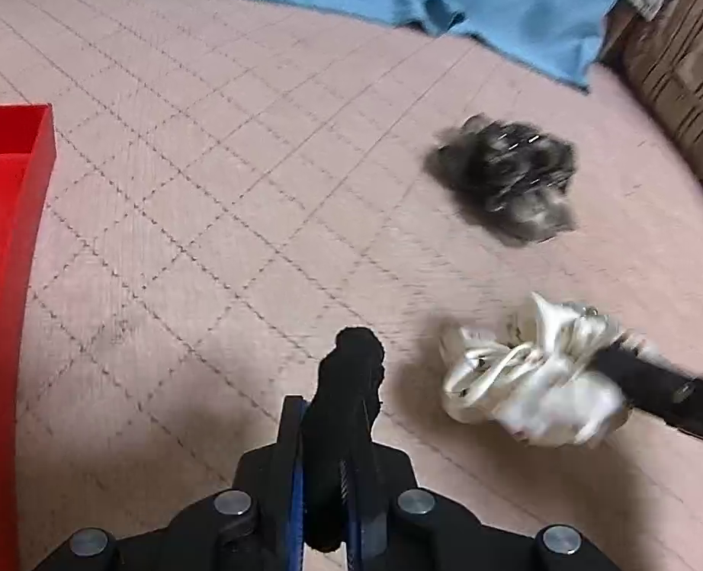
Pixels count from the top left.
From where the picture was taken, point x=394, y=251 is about 254 millimeters away.
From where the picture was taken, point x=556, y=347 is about 174 millimeters away.
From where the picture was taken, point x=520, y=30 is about 492 millimeters away.
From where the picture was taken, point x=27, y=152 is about 197 millimeters away.
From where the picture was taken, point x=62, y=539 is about 124 millimeters away.
